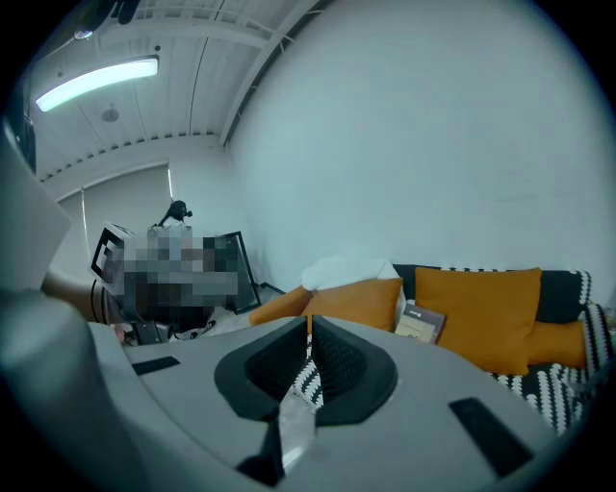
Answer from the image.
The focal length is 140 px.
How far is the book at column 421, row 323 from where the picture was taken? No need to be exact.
42 cm
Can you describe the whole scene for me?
The view is a round, wide-angle image of a room with a plain pale wall and a ceiling with a bright light fixture. Cushions and black-and-white patterned fabric are laid out along the wall, and part of the background on the left is pixelated. Gripper jaws are in the foreground.
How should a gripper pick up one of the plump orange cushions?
Pinch a corner or edge of the soft fabric firmly and lift it slowly.
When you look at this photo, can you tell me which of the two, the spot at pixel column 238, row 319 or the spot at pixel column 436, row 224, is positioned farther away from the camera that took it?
The spot at pixel column 238, row 319
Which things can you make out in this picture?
I can see orange cushions, black-and-white patterned fabric, a white cloth or cushion, a book-like item, a ceiling light, dark-framed items and the gripper.
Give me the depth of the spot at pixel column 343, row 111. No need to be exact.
69 cm
